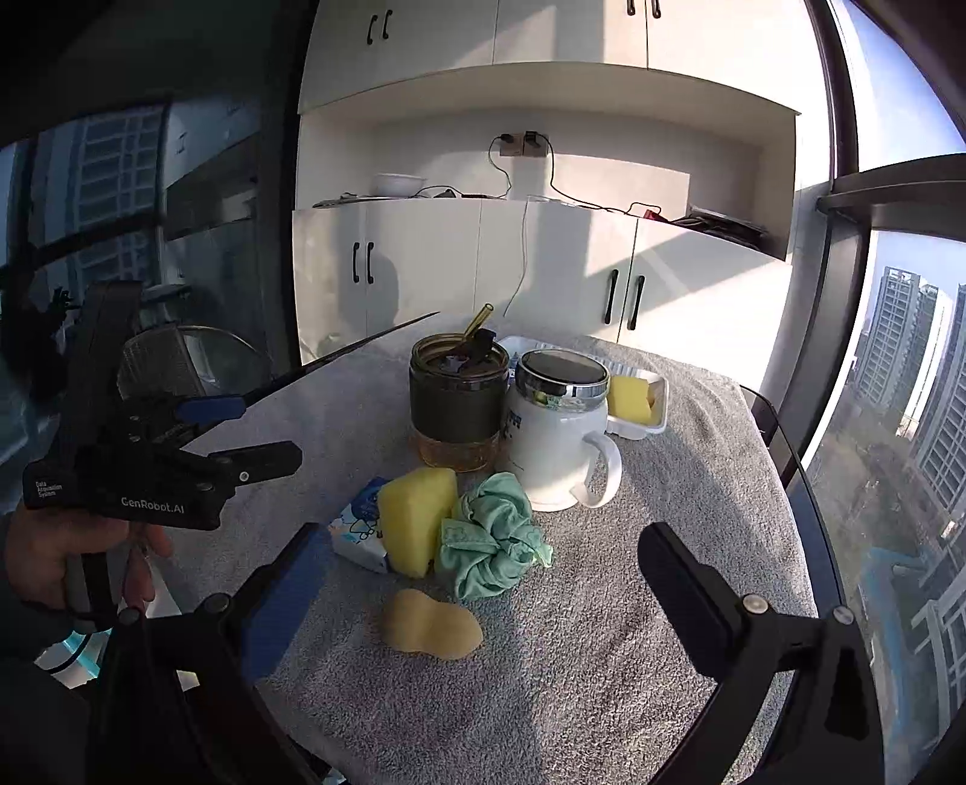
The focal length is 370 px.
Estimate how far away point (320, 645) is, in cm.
18.7
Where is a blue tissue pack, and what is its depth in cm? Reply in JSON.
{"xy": [357, 532], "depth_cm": 24.1}
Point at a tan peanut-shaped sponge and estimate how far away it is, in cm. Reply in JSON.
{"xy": [432, 622], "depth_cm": 18.4}
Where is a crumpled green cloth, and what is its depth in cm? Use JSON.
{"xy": [492, 538], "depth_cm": 22.6}
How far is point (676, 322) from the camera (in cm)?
74.9
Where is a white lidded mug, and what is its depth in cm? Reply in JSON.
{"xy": [559, 435], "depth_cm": 27.4}
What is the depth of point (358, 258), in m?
1.038
